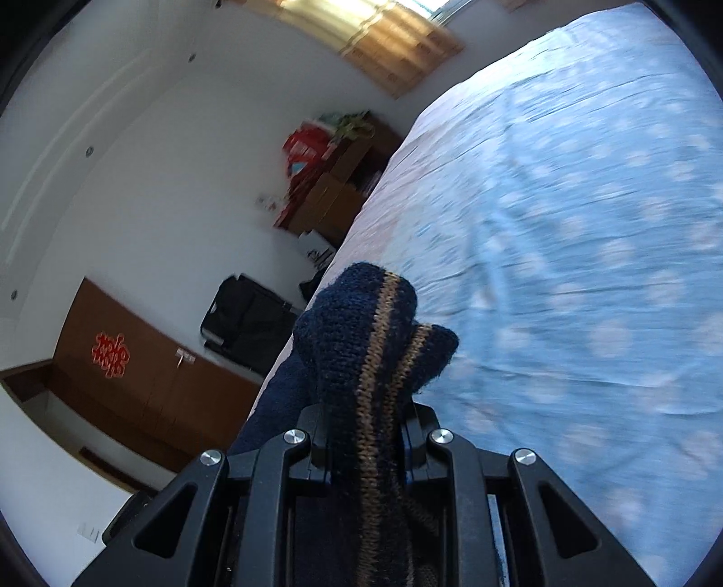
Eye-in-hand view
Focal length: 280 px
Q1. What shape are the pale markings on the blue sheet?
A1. The pale markings are roughly round.

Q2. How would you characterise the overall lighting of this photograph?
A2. Rather dim indoor lighting

Q3. What is the distance between the camera and the brown door near (136, 384)? [meters] Leave out the unit.
A3. 1.41

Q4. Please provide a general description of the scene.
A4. A gripper holds a dark knitted fabric with tan stripes above a bed covered by a light blue, spotted sheet. The view is strongly tilted and shows a room with white walls, a brown door bearing a red decoration, and a black case or bag nearby. A curtained window is partly visible at the top.

Q5. Compute the depth of pixel (280, 148) in camera coordinates. [meters] Leave out the unit.
A5. 2.00

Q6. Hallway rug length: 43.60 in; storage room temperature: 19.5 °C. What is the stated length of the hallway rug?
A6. The stated length of the hallway rug is 43.60 in.

